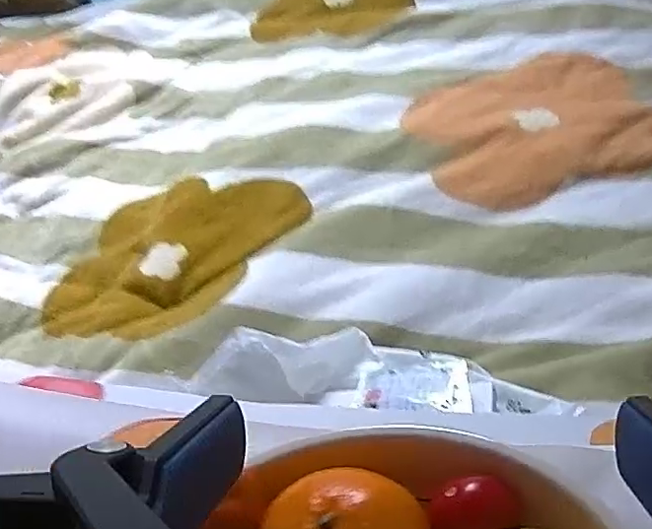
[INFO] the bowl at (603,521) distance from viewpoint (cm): 23
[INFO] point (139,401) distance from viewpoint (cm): 38
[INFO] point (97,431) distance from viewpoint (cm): 36
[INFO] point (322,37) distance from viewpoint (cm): 101
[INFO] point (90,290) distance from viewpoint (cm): 76
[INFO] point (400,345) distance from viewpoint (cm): 58
